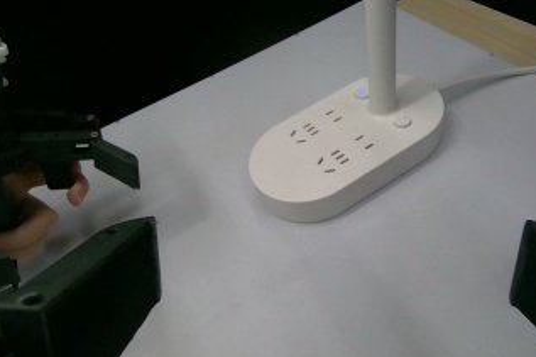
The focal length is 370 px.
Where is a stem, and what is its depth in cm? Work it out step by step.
Location: (379, 49)
Endpoints: (367, 56), (394, 56)
Size in the image = 394 - 367 = 27 px
True size: about 2.0 cm
Distance from the camera = focal length * true size / size in the image = 370 * 2.0 / 27 = 27.4 cm
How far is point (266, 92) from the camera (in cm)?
42.2
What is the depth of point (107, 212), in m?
0.359
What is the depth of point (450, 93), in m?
0.356
